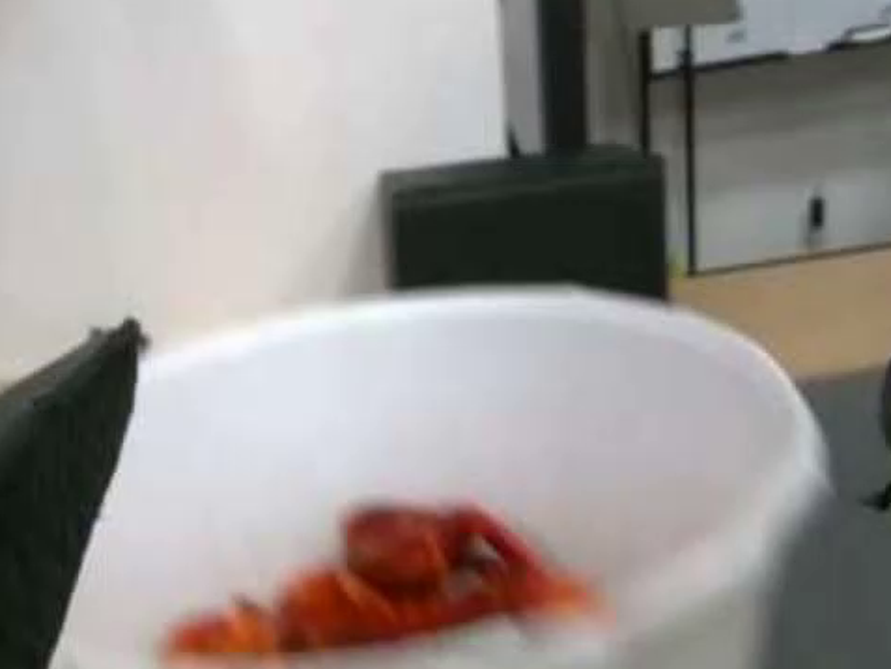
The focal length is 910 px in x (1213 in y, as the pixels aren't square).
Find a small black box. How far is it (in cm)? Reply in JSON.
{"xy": [583, 215], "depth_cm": 65.3}
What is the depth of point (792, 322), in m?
0.671
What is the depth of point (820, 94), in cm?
291.0
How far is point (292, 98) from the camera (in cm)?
73.6
